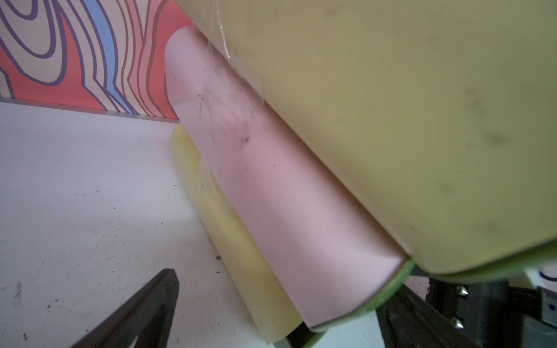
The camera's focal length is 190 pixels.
If you stretched a string from the spot at [127, 134] straight to the spot at [163, 281], how long would it be, in centimeters? Roughly is fine. 25 cm.
Is the spot at [195, 159] in excess of 9 cm from the lens? Yes.
Which one is farther, camera-wise: the spot at [127, 134] or the spot at [163, 281]? The spot at [127, 134].
